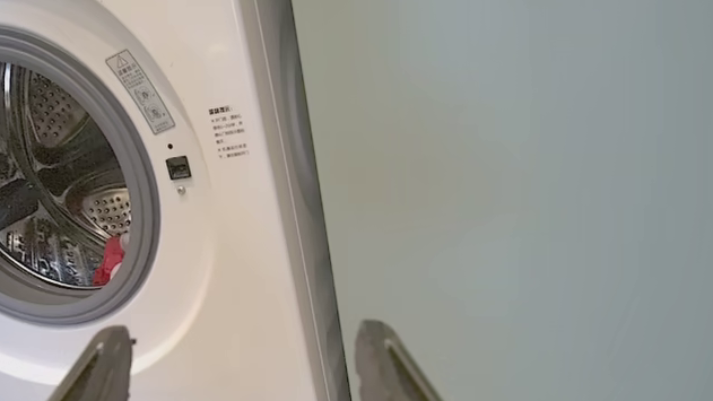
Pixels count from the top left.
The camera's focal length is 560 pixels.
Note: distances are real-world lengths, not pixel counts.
How far off is pixel (327, 194) from pixel (532, 331)?
Going straight from pixel (532, 331) to pixel (327, 194) covers 24.4cm.
distance camera pixel (677, 198)
The camera is separated from pixel (677, 198) by 52.7cm.
What's the distance to pixel (335, 226) from the camera position?
In this image, the depth of pixel (335, 226) is roughly 53.9cm.
Judging by depth only, is pixel (149, 212) nearer to the viewer than pixel (57, 261)?
Yes.
What is the direct line distance between pixel (677, 198) and pixel (575, 255)?
A straight line from pixel (677, 198) to pixel (575, 255) would be 9.1cm long.
How far off is pixel (327, 194) from whoever took this picture?
The picture puts pixel (327, 194) at a depth of 52.8cm.
How much distance separates the camera from pixel (575, 255)?
From where the picture was taken, pixel (575, 255) is about 54.7cm away.
